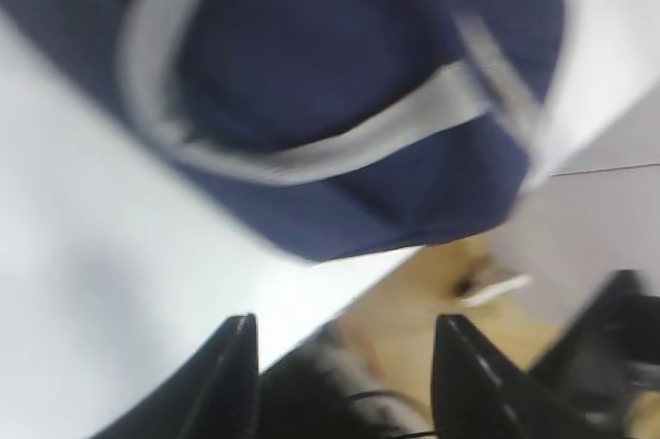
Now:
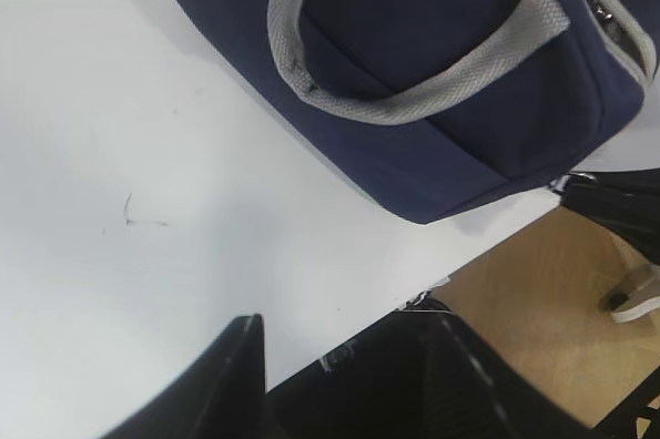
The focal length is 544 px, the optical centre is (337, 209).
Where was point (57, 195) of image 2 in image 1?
out of view
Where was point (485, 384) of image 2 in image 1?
on the gripper
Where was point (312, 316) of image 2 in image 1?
hidden
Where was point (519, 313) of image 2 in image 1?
[382, 305]
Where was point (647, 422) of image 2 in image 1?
hidden
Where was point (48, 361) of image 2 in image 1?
out of view
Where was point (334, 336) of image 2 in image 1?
hidden
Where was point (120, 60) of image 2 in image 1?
out of view
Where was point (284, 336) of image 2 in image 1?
hidden
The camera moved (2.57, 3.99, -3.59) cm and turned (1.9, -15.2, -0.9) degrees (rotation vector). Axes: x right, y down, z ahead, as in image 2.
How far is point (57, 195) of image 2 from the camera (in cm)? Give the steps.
In image 1: out of view, so can't triangulate
Depth by eye ≈ 34.0 cm
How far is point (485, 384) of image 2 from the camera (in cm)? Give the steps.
In image 1: it moves with the camera, so can't triangulate
Depth by eye ≈ 8.7 cm
